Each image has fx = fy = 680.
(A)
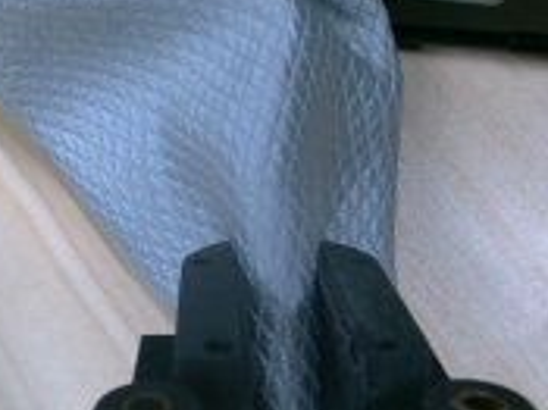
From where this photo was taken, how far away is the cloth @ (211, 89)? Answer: 0.093 m
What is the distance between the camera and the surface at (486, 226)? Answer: 0.124 m
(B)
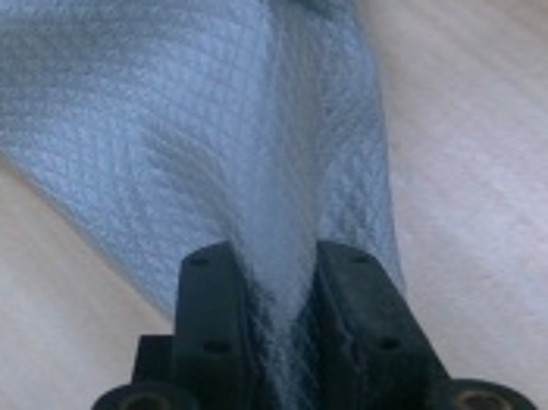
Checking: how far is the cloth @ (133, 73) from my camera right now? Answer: 0.102 m
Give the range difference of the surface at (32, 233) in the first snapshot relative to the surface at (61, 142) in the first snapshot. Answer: 0.029 m
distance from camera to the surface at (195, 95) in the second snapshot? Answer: 0.097 m
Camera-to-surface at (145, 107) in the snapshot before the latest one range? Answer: 0.101 m
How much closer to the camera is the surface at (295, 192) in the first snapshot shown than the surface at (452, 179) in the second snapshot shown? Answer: 0.033 m
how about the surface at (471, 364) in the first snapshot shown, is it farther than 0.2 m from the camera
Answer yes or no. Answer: No
